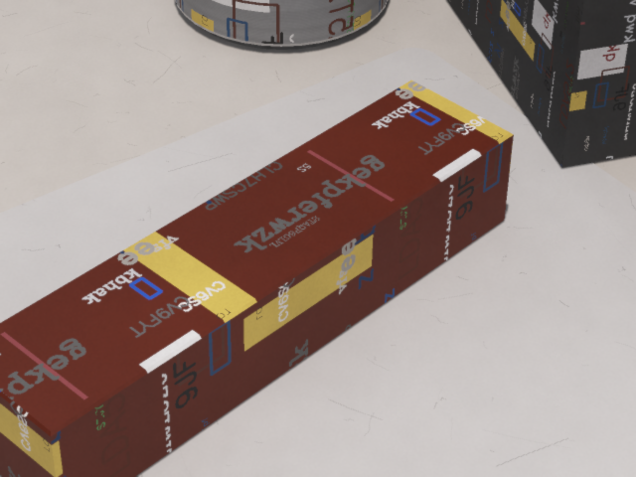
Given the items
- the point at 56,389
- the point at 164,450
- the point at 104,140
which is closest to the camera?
the point at 56,389

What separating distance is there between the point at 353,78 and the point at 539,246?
0.370ft

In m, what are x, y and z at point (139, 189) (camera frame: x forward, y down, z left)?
(0.553, -0.016, 0.060)

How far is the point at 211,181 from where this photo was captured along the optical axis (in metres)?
0.557

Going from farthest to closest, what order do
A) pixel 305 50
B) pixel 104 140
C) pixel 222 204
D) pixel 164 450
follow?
pixel 305 50
pixel 104 140
pixel 222 204
pixel 164 450

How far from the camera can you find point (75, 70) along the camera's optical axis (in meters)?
0.609

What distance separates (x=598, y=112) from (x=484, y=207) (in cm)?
5.8

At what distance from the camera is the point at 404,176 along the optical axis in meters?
0.501

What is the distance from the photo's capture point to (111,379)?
0.431 m

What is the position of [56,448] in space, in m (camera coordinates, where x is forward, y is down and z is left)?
(0.420, 0.053, 0.067)

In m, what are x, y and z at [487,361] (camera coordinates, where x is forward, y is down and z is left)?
(0.491, 0.036, -0.050)

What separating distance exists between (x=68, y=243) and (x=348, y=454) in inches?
5.01

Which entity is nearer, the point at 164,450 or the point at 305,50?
the point at 164,450

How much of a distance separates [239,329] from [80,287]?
0.046 m

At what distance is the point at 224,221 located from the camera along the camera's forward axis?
48.3cm

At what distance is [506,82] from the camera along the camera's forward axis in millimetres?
601

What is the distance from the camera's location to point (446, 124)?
1.713 ft

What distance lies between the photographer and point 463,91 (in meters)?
0.601

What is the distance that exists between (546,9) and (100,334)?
0.202 meters

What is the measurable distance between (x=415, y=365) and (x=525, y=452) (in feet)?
0.149

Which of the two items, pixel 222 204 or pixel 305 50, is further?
pixel 305 50

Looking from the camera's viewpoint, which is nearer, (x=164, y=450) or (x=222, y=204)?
(x=164, y=450)

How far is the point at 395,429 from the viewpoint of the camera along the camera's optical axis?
46.8 cm
